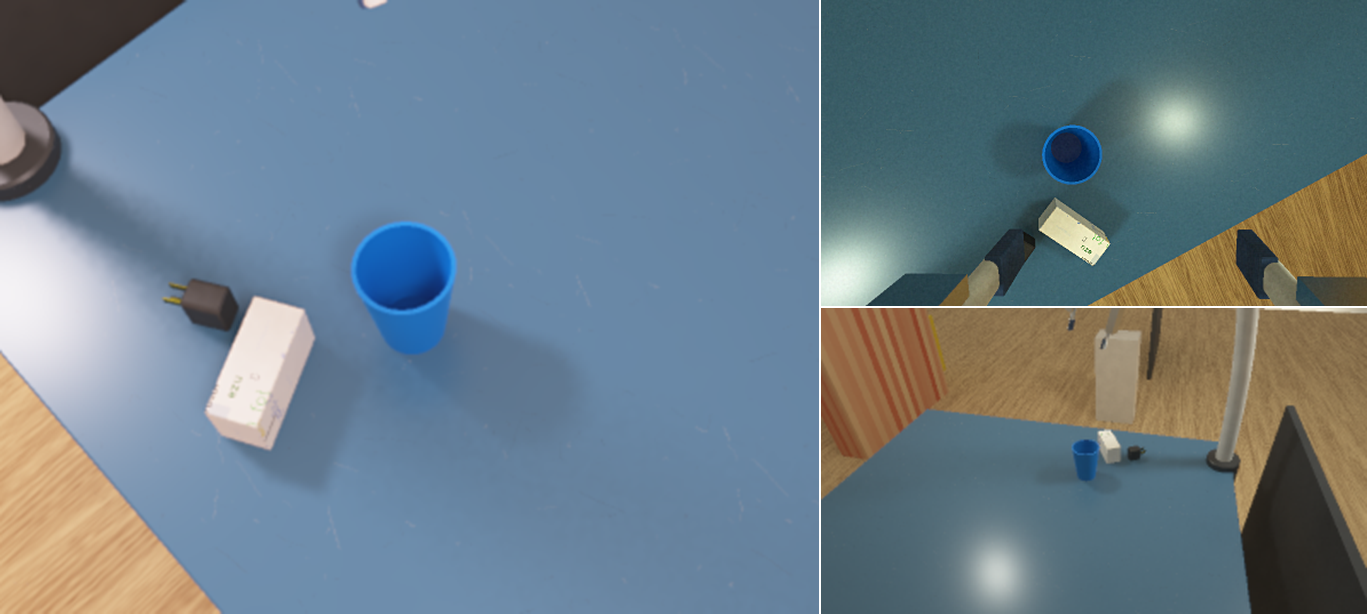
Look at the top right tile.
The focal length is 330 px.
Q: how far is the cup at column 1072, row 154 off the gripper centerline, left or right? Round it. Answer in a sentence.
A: The horizontal offset in the image from the tool tip to the cup at column 1072, row 154 is 3 in left.
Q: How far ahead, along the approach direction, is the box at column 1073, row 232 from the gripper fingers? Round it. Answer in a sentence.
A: Only counting the approach direction, the box at column 1073, row 232 is forward of the fingertip plane by 12 in.
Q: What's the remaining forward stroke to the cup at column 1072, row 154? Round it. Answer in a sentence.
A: The approach-axis offset between the TCP and the cup at column 1072, row 154 is 14 in.
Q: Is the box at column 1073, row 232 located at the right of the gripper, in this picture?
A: No
